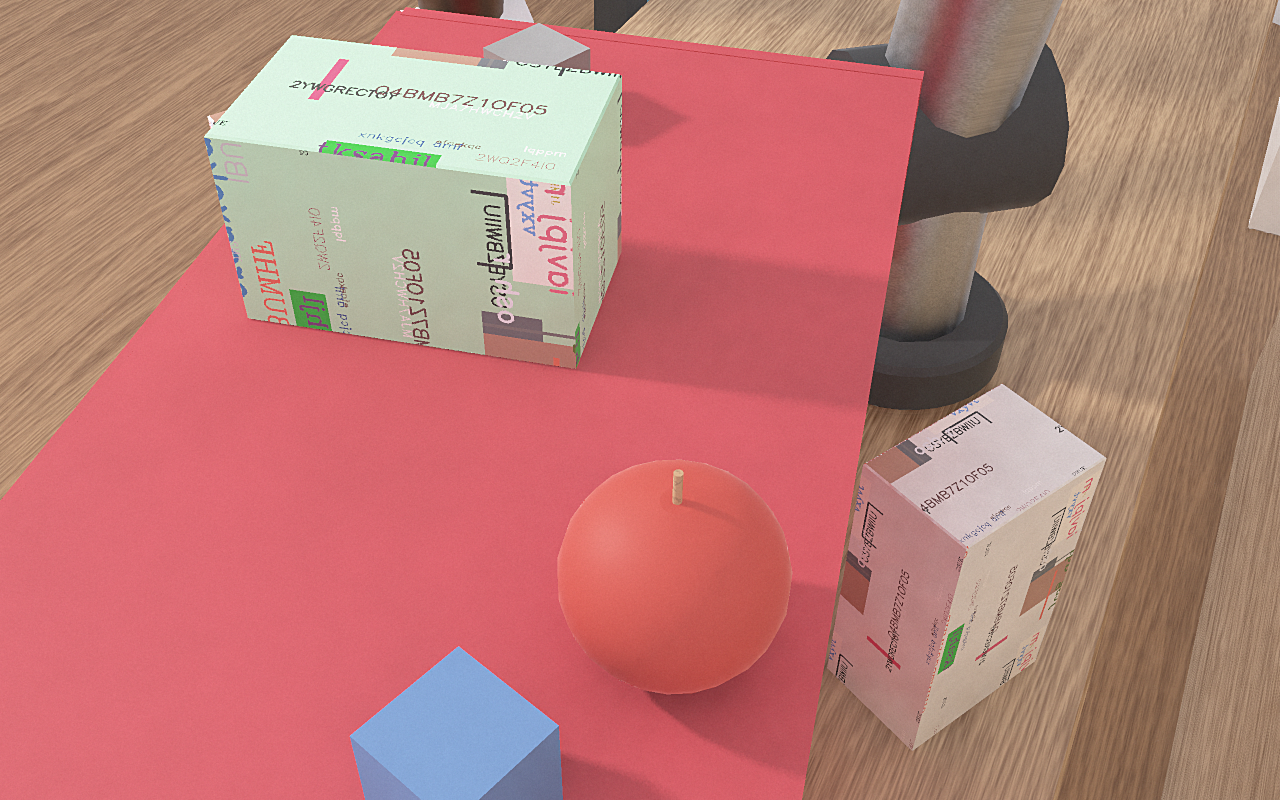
The spot at (148, 486) lies at a distance from the box at (958, 560) of about 321 millimeters.
From the viewpoint of this photo, the spot at (898, 605) is 606 millimeters away.
A string stretched from the spot at (187, 261) to the spot at (898, 605) would measure 1892 millimeters.
